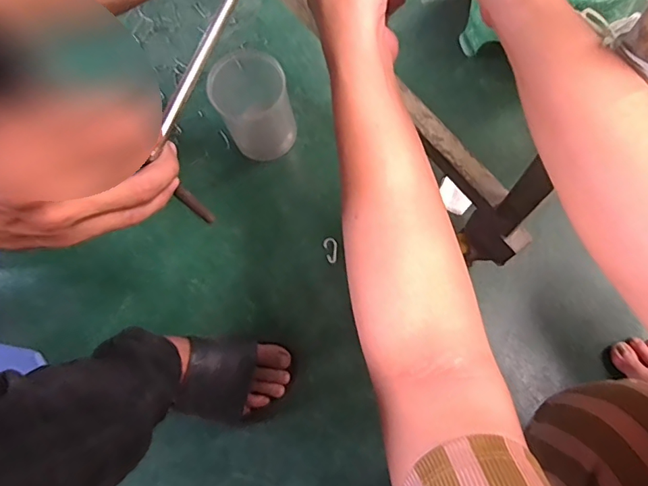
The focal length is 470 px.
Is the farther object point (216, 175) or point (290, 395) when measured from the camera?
point (216, 175)

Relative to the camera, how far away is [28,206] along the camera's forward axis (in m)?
0.234

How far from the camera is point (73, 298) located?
2.350 feet

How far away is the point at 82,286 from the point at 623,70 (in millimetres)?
724

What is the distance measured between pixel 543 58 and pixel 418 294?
0.151 metres

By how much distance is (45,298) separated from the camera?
0.726 metres

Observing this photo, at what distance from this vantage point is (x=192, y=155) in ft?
2.422

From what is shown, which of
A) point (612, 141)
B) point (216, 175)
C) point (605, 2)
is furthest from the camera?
point (216, 175)

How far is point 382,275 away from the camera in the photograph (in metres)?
0.286

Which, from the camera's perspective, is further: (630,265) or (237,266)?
(237,266)

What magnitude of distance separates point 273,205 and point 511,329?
0.387m

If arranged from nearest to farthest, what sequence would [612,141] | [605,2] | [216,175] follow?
[612,141]
[605,2]
[216,175]

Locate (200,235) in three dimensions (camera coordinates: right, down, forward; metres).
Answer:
(-0.184, -0.011, 0.711)

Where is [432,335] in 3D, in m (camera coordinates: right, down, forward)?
(0.066, 0.056, 0.279)

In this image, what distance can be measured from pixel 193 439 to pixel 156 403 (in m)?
0.256

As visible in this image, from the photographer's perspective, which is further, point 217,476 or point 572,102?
point 217,476

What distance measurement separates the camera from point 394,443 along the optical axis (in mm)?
260

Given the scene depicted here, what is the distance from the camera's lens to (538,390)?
23.73 inches

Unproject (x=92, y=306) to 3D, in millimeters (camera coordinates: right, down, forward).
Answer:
(-337, 93, 701)

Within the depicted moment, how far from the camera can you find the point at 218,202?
71.0 cm

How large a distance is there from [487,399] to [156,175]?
227mm

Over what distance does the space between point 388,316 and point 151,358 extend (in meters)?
0.294

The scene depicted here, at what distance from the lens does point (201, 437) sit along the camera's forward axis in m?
0.627
